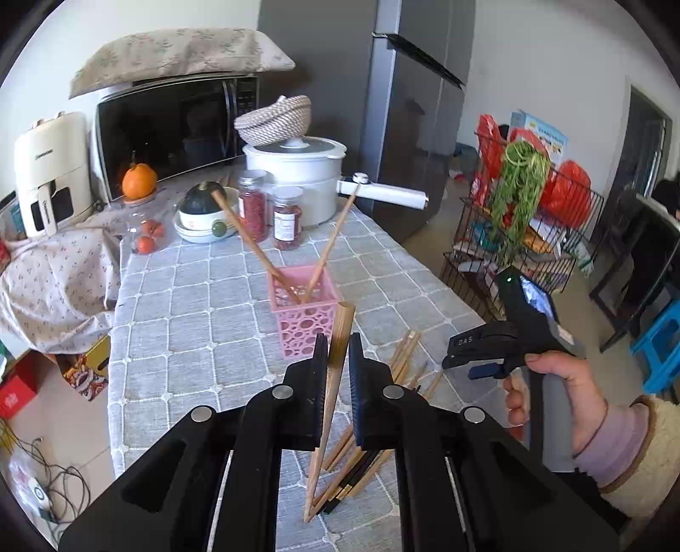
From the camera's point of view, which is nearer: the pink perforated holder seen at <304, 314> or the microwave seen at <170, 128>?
The pink perforated holder
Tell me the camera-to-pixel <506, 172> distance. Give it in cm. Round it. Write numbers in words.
Forty centimetres
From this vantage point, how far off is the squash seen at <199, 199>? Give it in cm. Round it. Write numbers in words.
Forty-eight centimetres
